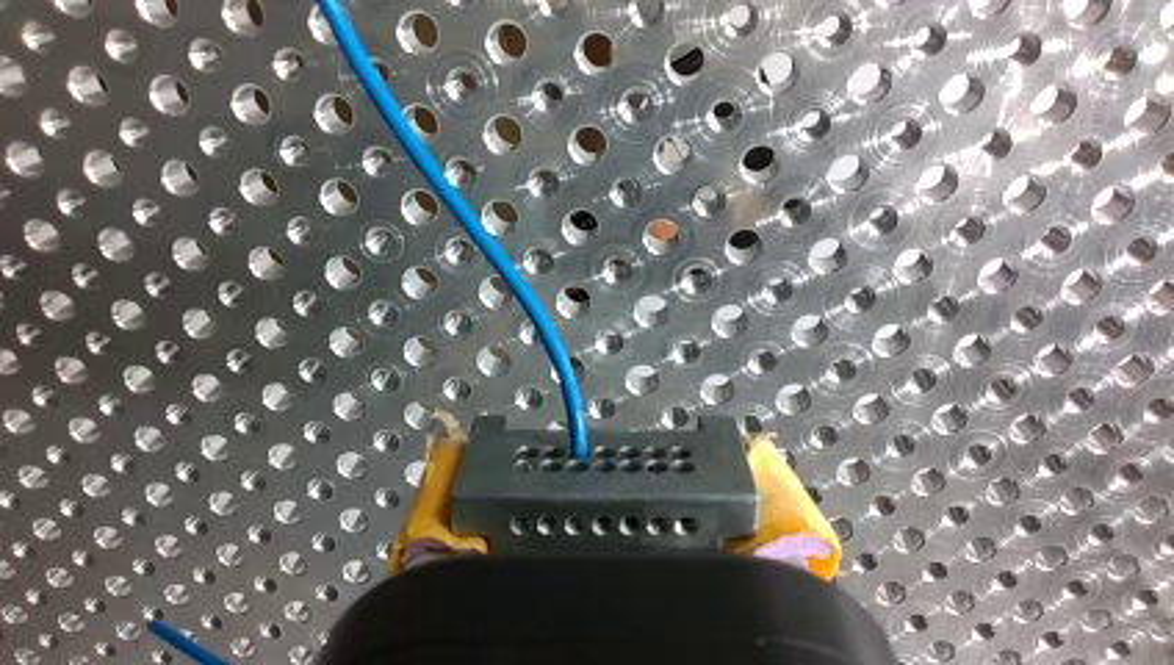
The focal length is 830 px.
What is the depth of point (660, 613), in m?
0.08
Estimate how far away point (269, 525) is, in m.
0.26
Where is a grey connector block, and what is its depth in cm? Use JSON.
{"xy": [663, 494], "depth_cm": 11.2}
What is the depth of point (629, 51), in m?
0.18
